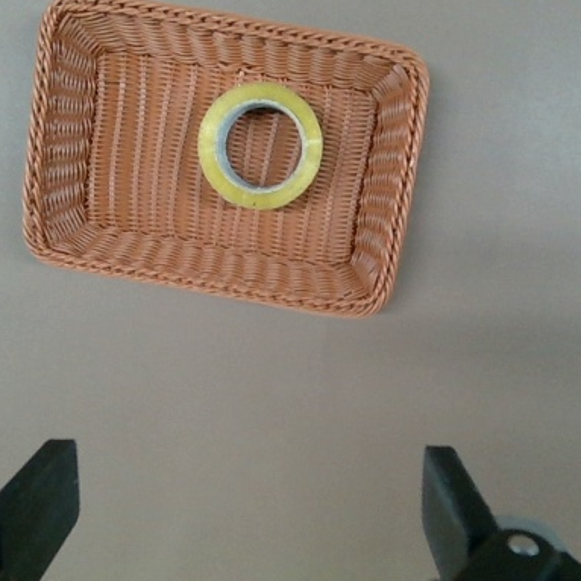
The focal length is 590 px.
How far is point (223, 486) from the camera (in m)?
0.64
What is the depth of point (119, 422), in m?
0.63
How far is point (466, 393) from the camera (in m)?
0.62
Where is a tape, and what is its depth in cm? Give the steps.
Pixel: (255, 96)
Edge pixels: (260, 82), (260, 208)
Apparent size = 208 - 82 = 126 px
True size ≈ 11.1 cm
Depth = focal length * true size / apparent size = 590 * 11.1 / 126 = 52.0 cm
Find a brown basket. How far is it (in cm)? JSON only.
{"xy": [120, 202], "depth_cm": 59.0}
